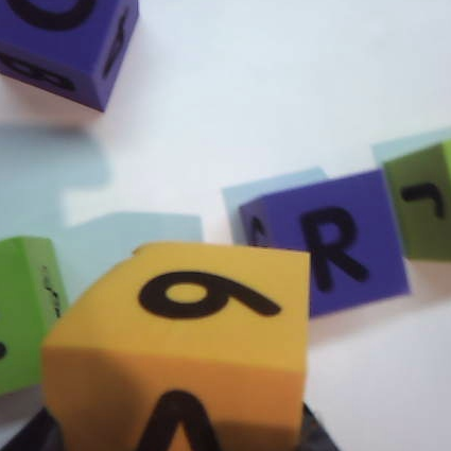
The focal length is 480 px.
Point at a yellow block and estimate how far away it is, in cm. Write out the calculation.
Pixel: (175, 365)
Endpoints: (44, 360), (305, 360)
Apparent span = 305 - 44 = 261 px
True span ~ 4.6 cm
Depth = focal length * true span / apparent span = 480 * 4.6 / 261 = 8.5 cm
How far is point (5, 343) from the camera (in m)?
0.165
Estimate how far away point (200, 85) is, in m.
0.233
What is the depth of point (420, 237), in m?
0.227
